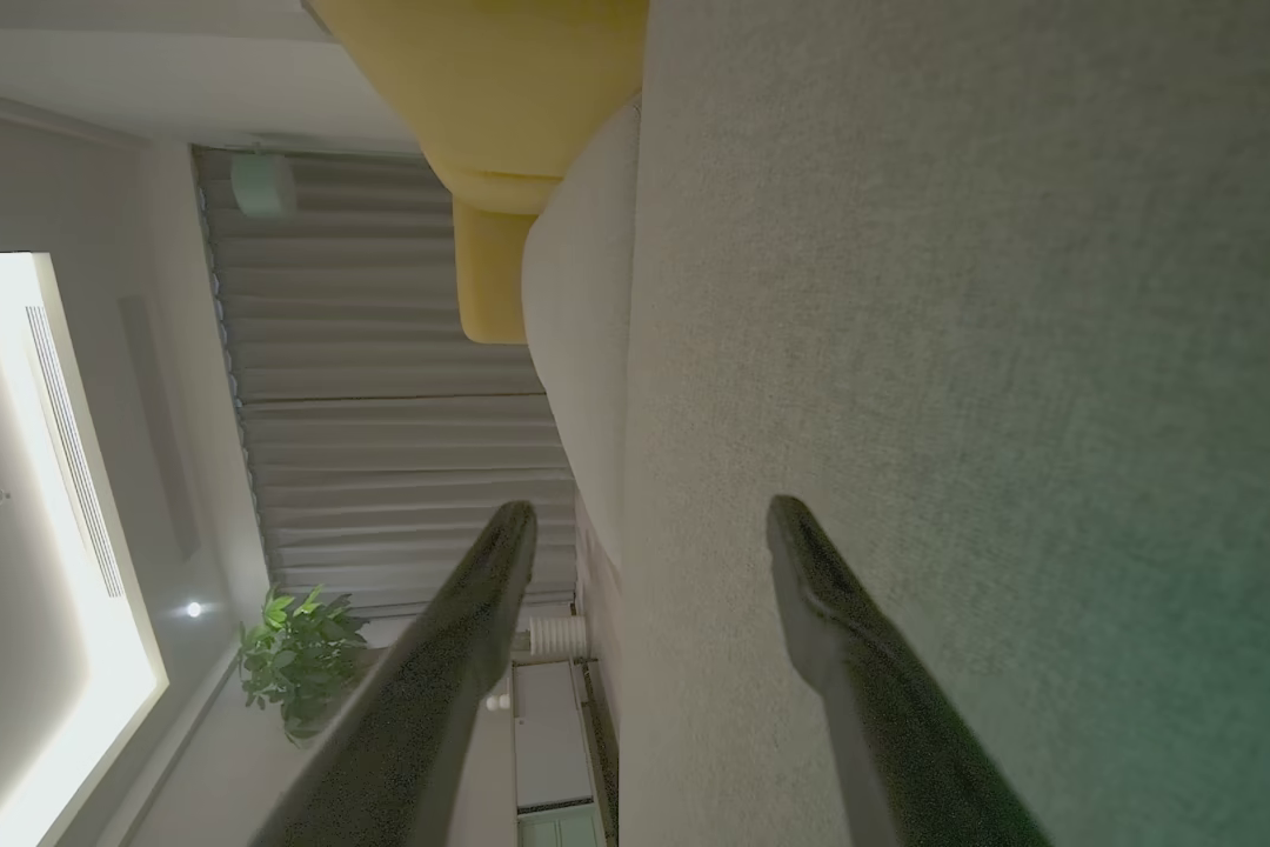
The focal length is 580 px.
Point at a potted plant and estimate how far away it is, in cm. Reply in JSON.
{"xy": [296, 659], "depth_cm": 299.6}
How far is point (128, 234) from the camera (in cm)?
287.9
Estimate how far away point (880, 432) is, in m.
0.135
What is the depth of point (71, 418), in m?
2.446
